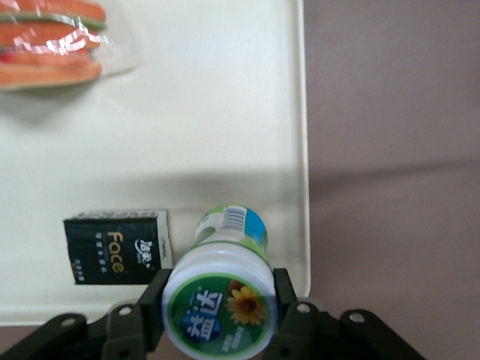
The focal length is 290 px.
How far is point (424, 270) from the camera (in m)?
0.231
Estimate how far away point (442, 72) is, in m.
0.203
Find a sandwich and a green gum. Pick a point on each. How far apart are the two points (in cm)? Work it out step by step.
Sandwich: at (52, 45), depth ≈ 18.3 cm
Green gum: at (220, 300), depth ≈ 12.6 cm
Gap in the image plane ≈ 17.9 cm
Depth gap = 18.3 − 12.6 = 5.7 cm
Straight-line distance = √(gap in the image plane² + depth gap²) = √(17.9² + 5.7²) = 18.8 cm
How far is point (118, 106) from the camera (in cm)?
22.1
